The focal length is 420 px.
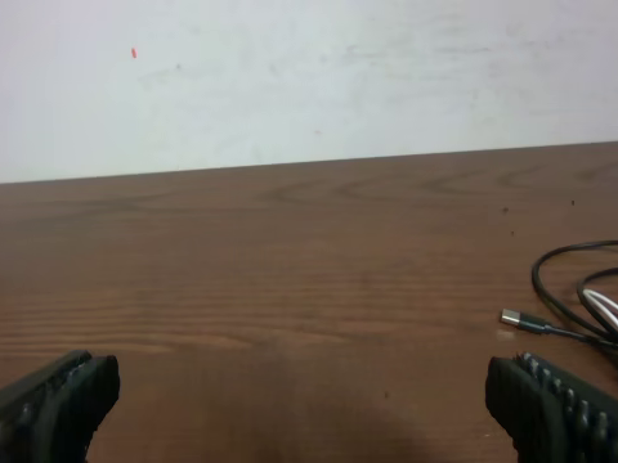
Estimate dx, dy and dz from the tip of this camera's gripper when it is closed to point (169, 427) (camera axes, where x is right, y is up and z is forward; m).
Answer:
(-0.088, -0.092, 0.170)

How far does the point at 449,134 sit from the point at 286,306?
0.38 m

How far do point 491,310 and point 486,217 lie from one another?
148 mm

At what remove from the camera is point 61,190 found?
59.2 cm

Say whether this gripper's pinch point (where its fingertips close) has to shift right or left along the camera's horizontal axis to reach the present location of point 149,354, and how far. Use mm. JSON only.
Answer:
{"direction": "left", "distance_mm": 121}

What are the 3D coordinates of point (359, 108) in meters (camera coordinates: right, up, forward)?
(0.069, 0.168, 0.573)

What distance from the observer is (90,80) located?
1.777ft

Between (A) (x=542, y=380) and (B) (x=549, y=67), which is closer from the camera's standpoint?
(A) (x=542, y=380)

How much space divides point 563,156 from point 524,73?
0.12m

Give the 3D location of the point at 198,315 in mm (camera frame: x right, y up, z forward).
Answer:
(-93, -71, 352)

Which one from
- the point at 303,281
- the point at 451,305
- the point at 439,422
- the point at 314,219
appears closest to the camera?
the point at 439,422

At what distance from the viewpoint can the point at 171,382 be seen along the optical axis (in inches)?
11.64

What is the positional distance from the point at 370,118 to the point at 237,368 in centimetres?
40.2

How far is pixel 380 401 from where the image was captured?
10.68 inches

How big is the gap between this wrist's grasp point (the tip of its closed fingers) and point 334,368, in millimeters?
212

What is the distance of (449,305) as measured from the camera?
0.34 metres

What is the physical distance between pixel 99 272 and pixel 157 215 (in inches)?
4.47

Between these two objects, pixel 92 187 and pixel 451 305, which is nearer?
pixel 451 305

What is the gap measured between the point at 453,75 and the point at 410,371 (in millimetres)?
420

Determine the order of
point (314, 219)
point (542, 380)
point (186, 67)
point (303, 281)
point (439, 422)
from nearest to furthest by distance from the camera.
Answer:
1. point (542, 380)
2. point (439, 422)
3. point (303, 281)
4. point (314, 219)
5. point (186, 67)

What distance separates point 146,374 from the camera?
30.3cm

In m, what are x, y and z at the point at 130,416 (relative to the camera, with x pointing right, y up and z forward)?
(-0.118, -0.123, 0.275)

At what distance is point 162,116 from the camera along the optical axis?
0.57m

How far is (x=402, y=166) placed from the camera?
0.58 m

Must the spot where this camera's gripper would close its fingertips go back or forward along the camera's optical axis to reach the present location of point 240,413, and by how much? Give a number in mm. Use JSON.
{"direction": "forward", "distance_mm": 176}

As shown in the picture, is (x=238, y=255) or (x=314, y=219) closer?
(x=238, y=255)

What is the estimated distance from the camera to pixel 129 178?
2.018 feet
